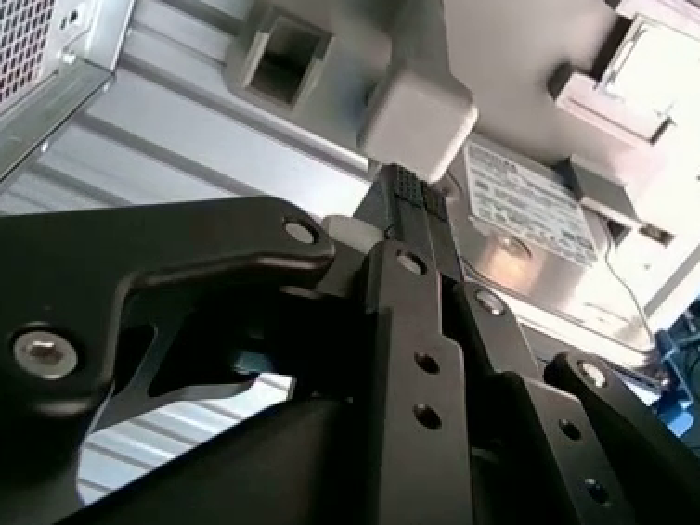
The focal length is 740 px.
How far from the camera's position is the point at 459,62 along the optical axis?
34.4 cm

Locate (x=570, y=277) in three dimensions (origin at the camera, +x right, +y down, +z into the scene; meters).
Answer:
(0.083, 0.006, 0.273)

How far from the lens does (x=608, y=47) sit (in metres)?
0.335

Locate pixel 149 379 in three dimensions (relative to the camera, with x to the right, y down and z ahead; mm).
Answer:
(-27, 16, 99)

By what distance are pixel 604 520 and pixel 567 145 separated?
12.06 inches

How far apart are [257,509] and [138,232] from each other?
4.1 cm

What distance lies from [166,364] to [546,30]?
0.285 metres

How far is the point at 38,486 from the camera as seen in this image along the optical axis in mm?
72

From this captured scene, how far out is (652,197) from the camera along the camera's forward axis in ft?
1.254

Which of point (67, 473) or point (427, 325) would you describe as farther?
point (427, 325)

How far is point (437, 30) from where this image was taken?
263 millimetres

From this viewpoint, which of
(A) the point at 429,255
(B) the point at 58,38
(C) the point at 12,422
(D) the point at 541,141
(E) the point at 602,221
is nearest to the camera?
(C) the point at 12,422

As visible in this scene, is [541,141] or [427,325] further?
[541,141]

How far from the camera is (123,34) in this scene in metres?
0.348

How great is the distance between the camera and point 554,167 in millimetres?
368

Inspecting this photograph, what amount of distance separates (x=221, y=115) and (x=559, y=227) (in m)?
0.178

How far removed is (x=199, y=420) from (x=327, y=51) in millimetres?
272

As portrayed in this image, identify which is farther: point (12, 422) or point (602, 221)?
point (602, 221)

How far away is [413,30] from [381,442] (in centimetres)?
22.7

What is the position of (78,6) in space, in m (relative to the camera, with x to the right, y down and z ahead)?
(-0.115, -0.109, 0.314)

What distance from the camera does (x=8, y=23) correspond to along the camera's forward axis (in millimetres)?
250

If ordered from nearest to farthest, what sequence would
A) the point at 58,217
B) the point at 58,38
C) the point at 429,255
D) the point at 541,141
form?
the point at 58,217, the point at 429,255, the point at 58,38, the point at 541,141

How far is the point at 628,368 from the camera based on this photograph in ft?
0.817
